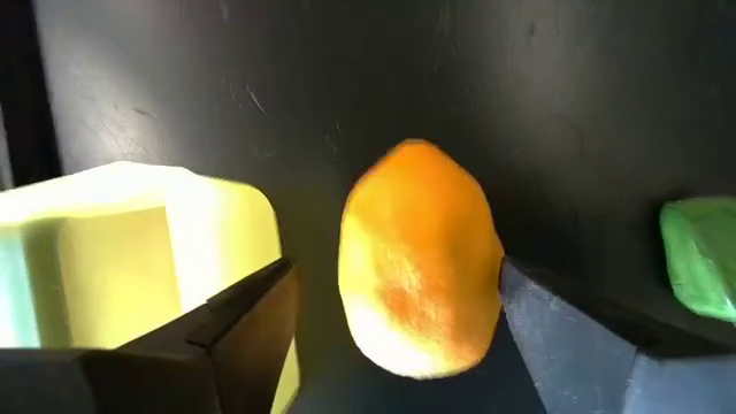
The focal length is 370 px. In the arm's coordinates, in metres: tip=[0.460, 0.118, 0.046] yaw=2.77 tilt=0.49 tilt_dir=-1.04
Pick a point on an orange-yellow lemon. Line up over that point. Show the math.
Orange-yellow lemon: at (421, 260)
Going straight down, the gripper lands at: (404, 275)
Offset right in the picture ≈ 0.005 m
Offset up in the picture ≈ 0.005 m
Picture right, in the arm's axes = (cos(yaw), sin(yaw)) = (cos(2.77), sin(2.77)) = (-0.932, 0.363)
Picture up, in the arm's axes = (-sin(yaw), cos(yaw)) = (-0.363, -0.932)
Move = offset right × picture right + offset up × picture up = 0.005 × (-0.932, 0.363) + 0.005 × (-0.363, -0.932) = (-0.006, -0.003) m
New position = tip + move = (0.460, 0.118) + (-0.006, -0.003) = (0.454, 0.115) m
Distance to move = √((-0.006)² + (-0.003)²) = 0.007 m
Lined up already (within 0.02 m)? 0.007 < 0.02, so yes
